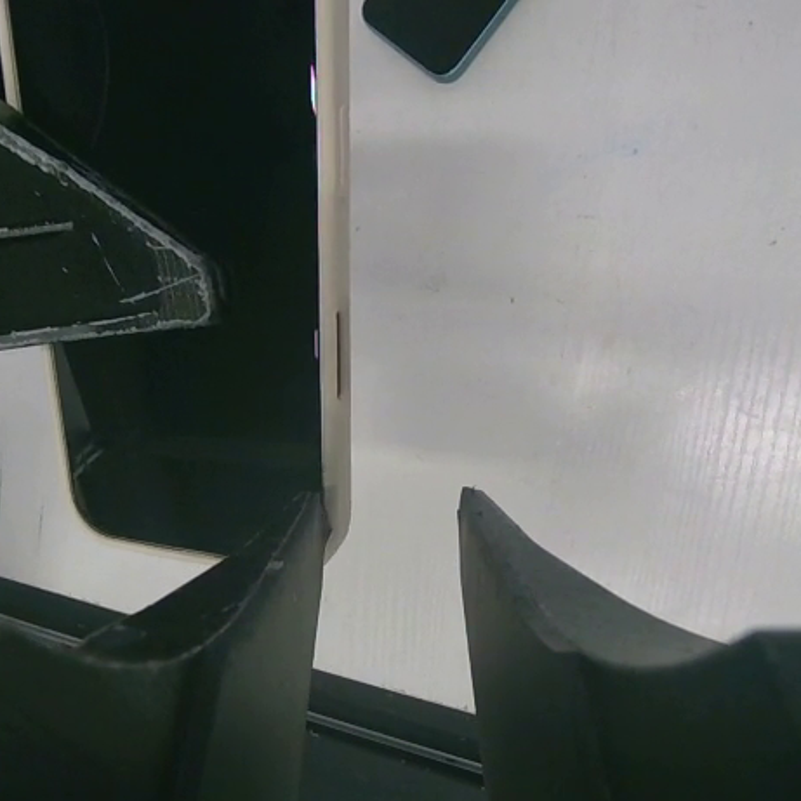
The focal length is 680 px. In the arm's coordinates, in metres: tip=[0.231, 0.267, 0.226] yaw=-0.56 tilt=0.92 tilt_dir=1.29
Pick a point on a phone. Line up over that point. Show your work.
Phone: at (438, 33)
Where the gripper would land: (538, 455)
Offset right in the picture ≈ -0.048 m
Offset up in the picture ≈ 0.220 m
Picture right, in the arm's axes = (cos(yaw), sin(yaw)) = (cos(-0.56), sin(-0.56)) = (0.847, -0.531)
Picture up, in the arm's axes = (-sin(yaw), cos(yaw)) = (0.531, 0.847)
Move = offset right × picture right + offset up × picture up = -0.048 × (0.847, -0.531) + 0.220 × (0.531, 0.847) = (0.076, 0.212) m
Goal = tip + move = (0.231, 0.267) + (0.076, 0.212) = (0.307, 0.479) m
Length of the move = √(0.076² + 0.212²) = 0.225 m
Lined up before moving (within 0.02 m)? 0.225 ≥ 0.02, so no
